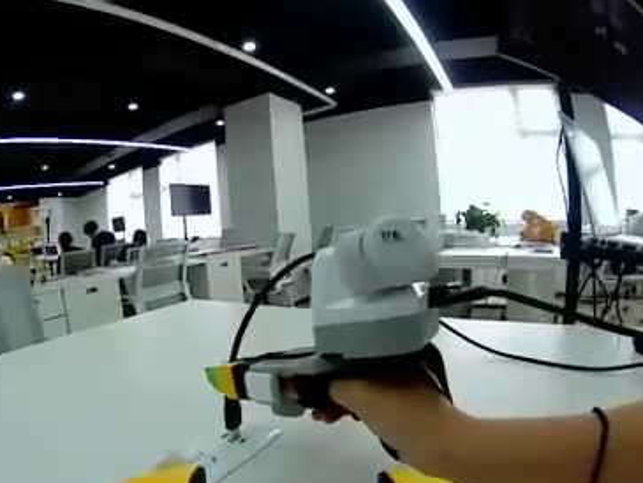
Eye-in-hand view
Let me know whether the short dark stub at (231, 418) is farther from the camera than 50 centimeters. No
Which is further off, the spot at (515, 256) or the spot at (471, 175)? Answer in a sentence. Of the spot at (515, 256) and the spot at (471, 175), the one farther from the camera is the spot at (471, 175).
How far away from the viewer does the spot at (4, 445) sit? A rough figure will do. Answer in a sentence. In this image, the depth of the spot at (4, 445) is roughly 23 centimeters.
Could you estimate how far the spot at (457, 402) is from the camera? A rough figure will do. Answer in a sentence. The camera is separated from the spot at (457, 402) by 34 centimeters.
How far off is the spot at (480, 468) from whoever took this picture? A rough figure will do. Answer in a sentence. From the viewpoint of this photo, the spot at (480, 468) is 16 centimeters away.
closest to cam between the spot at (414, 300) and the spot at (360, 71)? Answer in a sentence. Of the spot at (360, 71) and the spot at (414, 300), the one nearer the lens is the spot at (414, 300).
